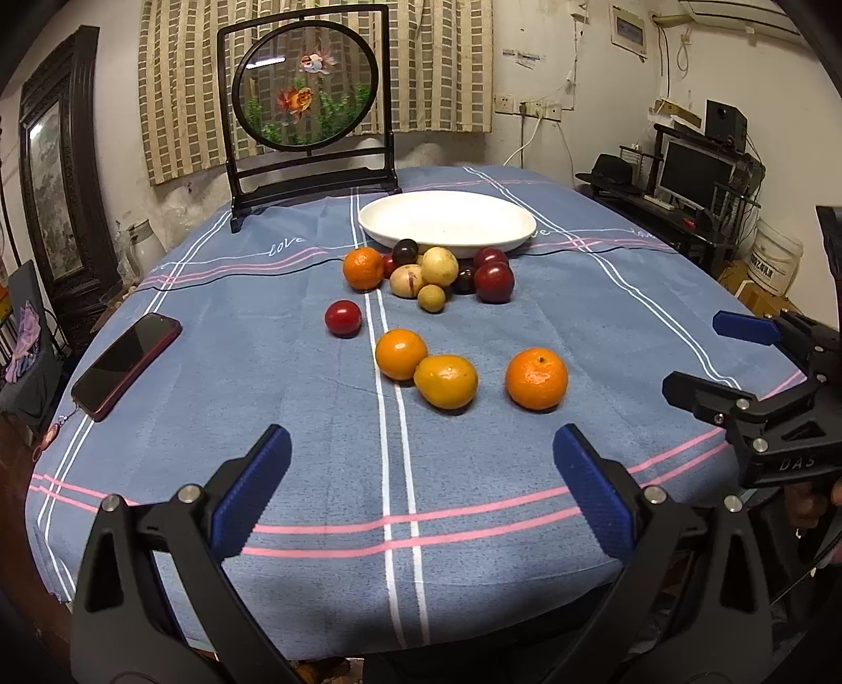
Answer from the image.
Does the small red fruit at (343, 318) measure less than 0.014 m from side to side?
No.
I want to know how far the small red fruit at (343, 318) is from the camera. Measure in metres. Number only.
0.273
Between the yellow-orange fruit at (445, 381) and the framed round goldfish screen, which is further from where the shot was taken?
framed round goldfish screen
depth from camera for the empty white plate
Measure in metres. Number only.
0.481
